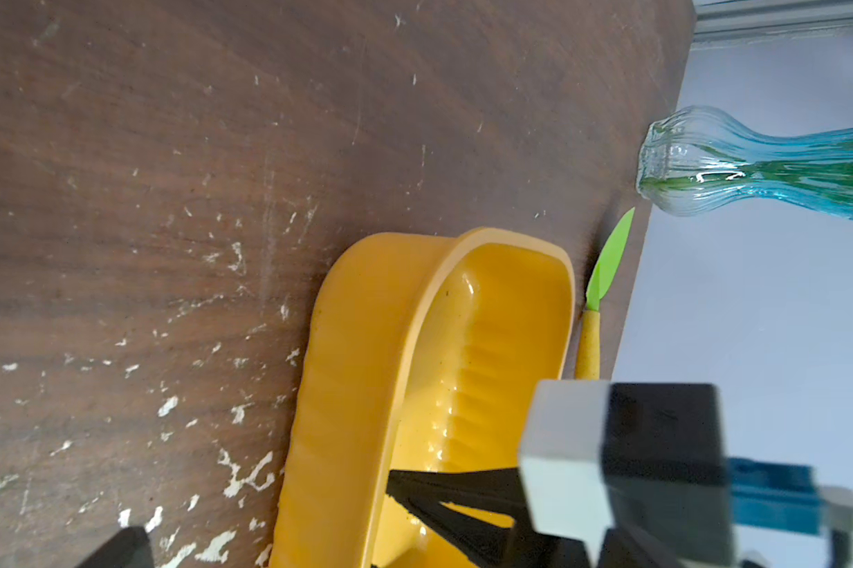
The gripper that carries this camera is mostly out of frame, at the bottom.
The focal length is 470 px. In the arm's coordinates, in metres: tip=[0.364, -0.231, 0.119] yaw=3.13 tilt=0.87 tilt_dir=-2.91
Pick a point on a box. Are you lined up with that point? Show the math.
Box: at (349, 417)
Going straight down, the gripper lands at: (144, 386)
Gap right in the image ≈ 0.052 m
Gap up in the image ≈ -0.015 m
Image right, in the arm's axes = (cos(yaw), sin(yaw)) = (cos(3.13), sin(3.13)) = (-1.000, 0.012)
Image up, in the arm's axes = (-sin(yaw), cos(yaw)) = (-0.012, -1.000)
Move = gap right × image right + gap up × image up = 0.052 × (-1.000, 0.012) + (-0.015) × (-0.012, -1.000) = (-0.052, 0.016) m
Target = tip + move = (0.364, -0.231) + (-0.052, 0.016) = (0.312, -0.215) m
Distance to move = √((-0.052)² + 0.016²) = 0.054 m
Lined up (within 0.02 m)? 0.054 ≥ 0.02, so no
